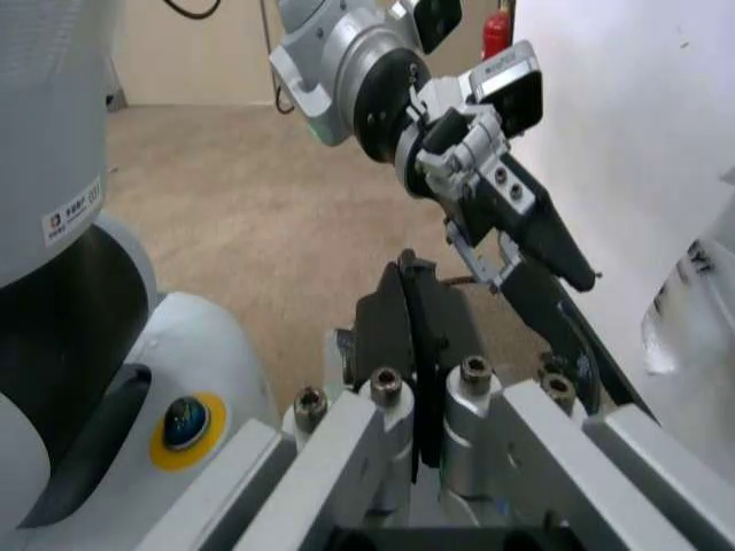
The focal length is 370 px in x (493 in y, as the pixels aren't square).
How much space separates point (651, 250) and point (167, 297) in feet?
2.548

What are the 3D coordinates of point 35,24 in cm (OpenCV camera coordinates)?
(-20.3, -11.7, 22.6)

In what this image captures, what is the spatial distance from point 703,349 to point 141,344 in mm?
711

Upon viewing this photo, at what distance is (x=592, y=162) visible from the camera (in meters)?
0.695

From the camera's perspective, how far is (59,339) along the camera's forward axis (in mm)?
329

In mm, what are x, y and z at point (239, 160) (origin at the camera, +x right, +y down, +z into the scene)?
(-593, -418, 1743)

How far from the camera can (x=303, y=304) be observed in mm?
973

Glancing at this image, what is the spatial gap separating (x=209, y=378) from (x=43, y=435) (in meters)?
0.187

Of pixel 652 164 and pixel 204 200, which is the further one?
pixel 204 200

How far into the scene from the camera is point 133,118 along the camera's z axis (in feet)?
7.970

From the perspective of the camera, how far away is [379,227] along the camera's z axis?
1.192 metres

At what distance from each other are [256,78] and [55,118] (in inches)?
91.59

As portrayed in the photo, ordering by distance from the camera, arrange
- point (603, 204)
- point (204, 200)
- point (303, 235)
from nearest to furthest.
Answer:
point (603, 204) → point (303, 235) → point (204, 200)

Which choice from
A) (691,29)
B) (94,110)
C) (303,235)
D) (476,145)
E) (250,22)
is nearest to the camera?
(476,145)

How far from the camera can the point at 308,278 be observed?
1.051m

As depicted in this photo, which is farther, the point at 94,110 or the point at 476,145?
the point at 94,110

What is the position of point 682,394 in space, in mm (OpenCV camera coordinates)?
(440, 120, 514)

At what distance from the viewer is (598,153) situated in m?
0.675

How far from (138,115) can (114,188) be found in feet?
3.487

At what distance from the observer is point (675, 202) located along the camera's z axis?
523 mm

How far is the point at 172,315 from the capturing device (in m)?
0.576

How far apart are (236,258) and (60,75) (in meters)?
0.932

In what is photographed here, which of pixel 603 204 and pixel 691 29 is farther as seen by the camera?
pixel 603 204
